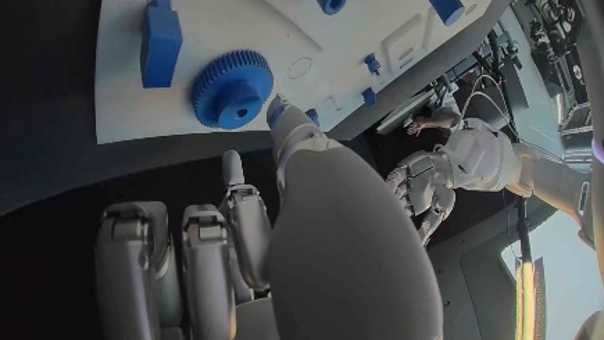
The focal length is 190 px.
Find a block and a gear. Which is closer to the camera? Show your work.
Block: pixel (161, 39), depth ≈ 5.0 cm
Gear: pixel (229, 88), depth ≈ 11.2 cm
Comparison: 5.0 < 11.2
Closer to the camera: block
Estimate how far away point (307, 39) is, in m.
0.127
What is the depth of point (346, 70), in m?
0.198
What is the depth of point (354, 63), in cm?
19.3
